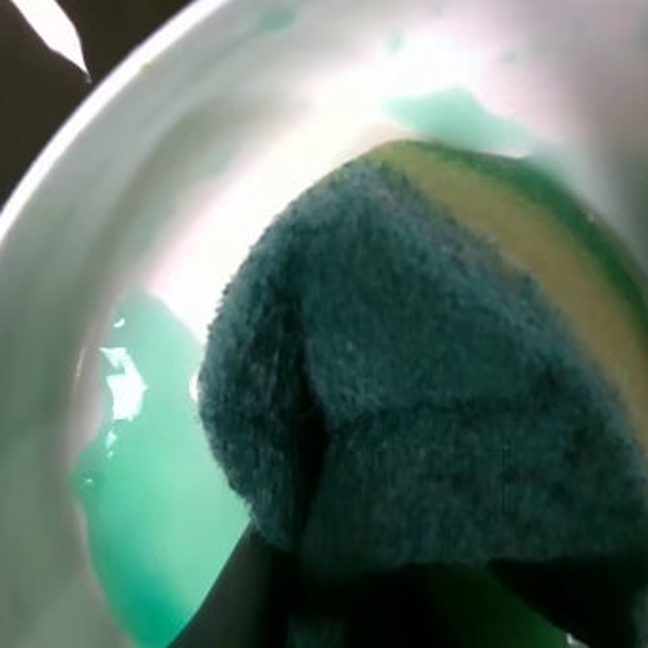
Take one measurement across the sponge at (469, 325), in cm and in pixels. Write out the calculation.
Real span ≈ 5.1 cm
Edges: (426, 567), (500, 158)
Span in the image = √((500 − 426)² + (567 − 158)²) = 416 px
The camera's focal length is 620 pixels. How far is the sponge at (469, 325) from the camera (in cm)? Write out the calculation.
Distance from the camera = focal length × real span / span in the image = 620 × 5.1 / 416 = 7.6 cm
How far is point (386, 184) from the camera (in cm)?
7.3
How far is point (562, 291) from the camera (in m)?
0.071
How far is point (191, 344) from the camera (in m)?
0.092
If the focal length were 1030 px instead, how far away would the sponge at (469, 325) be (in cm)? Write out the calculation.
Distance from the camera = focal length × real span / span in the image = 1030 × 5.1 / 416 = 12.6 cm
